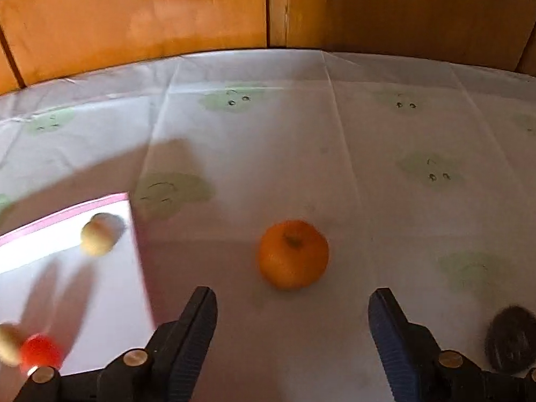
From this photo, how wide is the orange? 3.9 cm
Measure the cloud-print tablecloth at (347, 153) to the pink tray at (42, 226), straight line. 23.3 cm
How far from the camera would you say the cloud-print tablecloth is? 25.9 cm
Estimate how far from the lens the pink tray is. 17.2 cm
